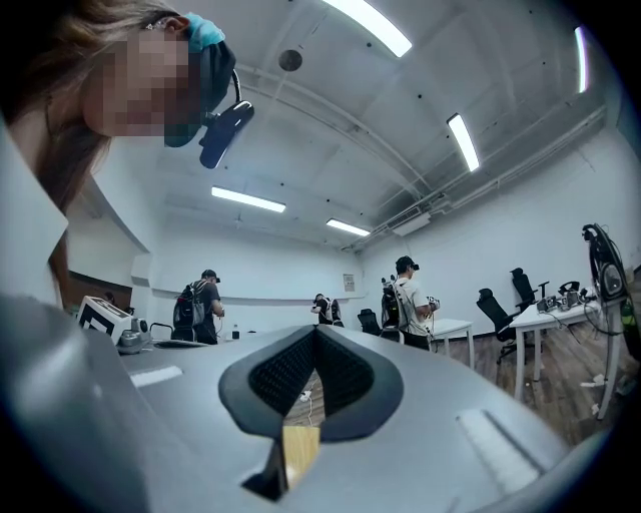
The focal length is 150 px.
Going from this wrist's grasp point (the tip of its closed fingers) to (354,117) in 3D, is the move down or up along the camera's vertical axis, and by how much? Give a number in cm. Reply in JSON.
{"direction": "up", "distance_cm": 173.3}

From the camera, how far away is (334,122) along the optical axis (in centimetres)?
165.1

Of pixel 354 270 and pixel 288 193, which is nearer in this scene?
pixel 288 193

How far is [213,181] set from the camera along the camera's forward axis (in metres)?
2.179

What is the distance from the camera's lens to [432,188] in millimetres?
2595

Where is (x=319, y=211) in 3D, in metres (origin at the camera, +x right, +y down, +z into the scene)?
(0.028, -0.853, 3.245)

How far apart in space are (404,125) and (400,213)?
1596mm

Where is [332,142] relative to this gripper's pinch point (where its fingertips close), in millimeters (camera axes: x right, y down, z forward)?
(199, -1610, 1802)

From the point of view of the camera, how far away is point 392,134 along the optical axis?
1.819 metres

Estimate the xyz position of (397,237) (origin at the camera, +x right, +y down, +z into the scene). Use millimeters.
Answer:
(2001, -332, 3610)

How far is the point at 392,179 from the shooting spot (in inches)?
100.67

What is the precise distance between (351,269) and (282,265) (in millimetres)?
2029

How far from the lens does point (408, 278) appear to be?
1.391m

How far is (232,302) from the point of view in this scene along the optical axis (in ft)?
8.926

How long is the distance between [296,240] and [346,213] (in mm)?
1379

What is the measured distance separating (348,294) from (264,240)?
2.568 m

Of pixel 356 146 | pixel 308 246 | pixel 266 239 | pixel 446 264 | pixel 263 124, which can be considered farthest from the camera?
pixel 308 246

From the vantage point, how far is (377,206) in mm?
3224

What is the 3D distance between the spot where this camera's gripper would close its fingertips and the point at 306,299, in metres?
3.532

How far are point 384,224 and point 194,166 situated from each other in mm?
3806

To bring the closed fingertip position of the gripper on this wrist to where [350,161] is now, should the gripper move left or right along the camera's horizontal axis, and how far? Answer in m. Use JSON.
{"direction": "right", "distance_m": 0.511}

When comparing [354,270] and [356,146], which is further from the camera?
[354,270]

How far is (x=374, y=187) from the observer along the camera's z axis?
8.968 feet

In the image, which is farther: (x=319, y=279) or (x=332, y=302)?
(x=319, y=279)

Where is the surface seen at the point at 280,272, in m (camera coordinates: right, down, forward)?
(-0.856, 0.478, 3.359)

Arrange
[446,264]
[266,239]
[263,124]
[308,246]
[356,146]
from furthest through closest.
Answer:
1. [308,246]
2. [266,239]
3. [446,264]
4. [356,146]
5. [263,124]

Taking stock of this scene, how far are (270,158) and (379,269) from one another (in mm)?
3611
